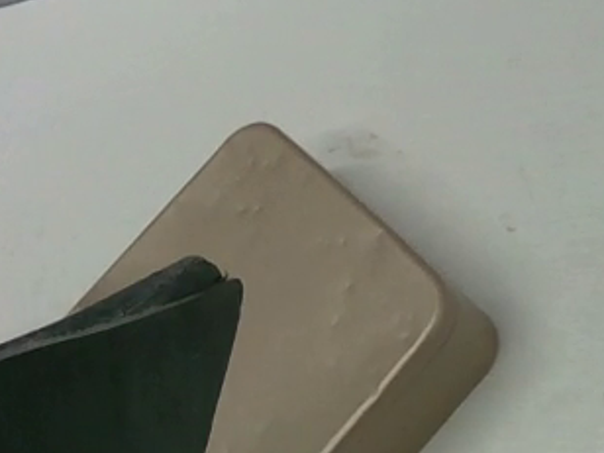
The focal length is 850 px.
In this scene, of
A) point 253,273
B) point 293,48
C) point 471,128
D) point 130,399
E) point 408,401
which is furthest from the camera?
point 293,48

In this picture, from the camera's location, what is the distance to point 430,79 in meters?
0.515

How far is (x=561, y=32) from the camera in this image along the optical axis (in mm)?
476

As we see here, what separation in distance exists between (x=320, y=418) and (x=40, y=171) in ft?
1.233

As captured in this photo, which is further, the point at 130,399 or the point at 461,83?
the point at 461,83

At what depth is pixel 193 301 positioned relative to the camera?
0.138 m

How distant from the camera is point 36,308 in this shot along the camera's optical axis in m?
0.620

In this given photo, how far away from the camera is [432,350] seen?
377 millimetres

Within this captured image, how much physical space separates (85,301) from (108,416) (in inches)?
15.81

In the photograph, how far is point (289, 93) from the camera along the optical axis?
1.890ft

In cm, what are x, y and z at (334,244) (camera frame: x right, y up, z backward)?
(1.7, -0.8, -42.2)

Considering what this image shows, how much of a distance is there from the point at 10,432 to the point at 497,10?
0.468 metres

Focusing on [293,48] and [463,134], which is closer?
[463,134]

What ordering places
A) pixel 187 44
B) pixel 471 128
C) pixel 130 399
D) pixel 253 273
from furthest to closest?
1. pixel 187 44
2. pixel 471 128
3. pixel 253 273
4. pixel 130 399

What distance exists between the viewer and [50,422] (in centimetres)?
9.8

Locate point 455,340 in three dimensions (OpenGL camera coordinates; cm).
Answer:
(7.1, -5.2, -38.6)

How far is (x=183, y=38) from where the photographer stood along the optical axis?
0.658 m

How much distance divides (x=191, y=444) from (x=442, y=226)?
344 mm

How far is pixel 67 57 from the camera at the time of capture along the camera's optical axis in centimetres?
72.5

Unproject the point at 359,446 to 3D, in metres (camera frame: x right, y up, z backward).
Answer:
(0.027, -0.097, -0.387)

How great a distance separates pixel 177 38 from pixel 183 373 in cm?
55.6

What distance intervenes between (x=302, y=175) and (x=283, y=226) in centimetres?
2.9

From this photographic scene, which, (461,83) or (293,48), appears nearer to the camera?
(461,83)
